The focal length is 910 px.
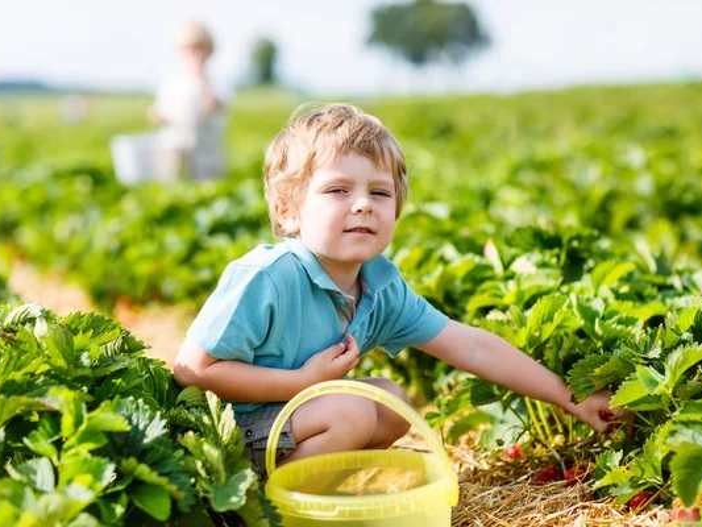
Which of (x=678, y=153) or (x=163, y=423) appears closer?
(x=163, y=423)

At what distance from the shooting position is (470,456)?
10.5ft

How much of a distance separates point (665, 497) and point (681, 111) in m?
25.0

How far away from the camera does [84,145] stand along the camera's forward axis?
21.9m

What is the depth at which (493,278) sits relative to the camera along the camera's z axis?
376 centimetres

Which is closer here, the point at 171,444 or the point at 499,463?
the point at 171,444

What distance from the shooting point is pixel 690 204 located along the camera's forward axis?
6.80m

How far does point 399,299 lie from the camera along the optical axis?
273 centimetres

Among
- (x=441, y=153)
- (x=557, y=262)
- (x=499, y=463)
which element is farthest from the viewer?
(x=441, y=153)

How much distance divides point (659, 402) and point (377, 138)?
103cm

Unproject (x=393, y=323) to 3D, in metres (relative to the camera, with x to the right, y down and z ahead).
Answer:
(0.13, 0.18, 2.74)

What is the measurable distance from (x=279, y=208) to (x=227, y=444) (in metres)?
0.77

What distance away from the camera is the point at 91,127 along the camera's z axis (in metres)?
29.8

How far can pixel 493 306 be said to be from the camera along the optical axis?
3613mm

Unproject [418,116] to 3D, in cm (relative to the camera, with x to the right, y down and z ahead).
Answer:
(194, -425, 2630)

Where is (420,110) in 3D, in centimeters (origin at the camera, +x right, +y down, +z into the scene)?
(215, -472, 2797)

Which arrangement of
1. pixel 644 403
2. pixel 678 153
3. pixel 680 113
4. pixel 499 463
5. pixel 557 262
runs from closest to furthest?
pixel 644 403, pixel 499 463, pixel 557 262, pixel 678 153, pixel 680 113

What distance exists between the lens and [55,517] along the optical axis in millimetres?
1761

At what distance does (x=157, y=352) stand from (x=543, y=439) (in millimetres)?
2688

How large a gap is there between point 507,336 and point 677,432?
842 millimetres

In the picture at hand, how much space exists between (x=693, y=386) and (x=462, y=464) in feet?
3.59

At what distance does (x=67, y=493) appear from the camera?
5.95 ft

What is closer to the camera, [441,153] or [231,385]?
[231,385]
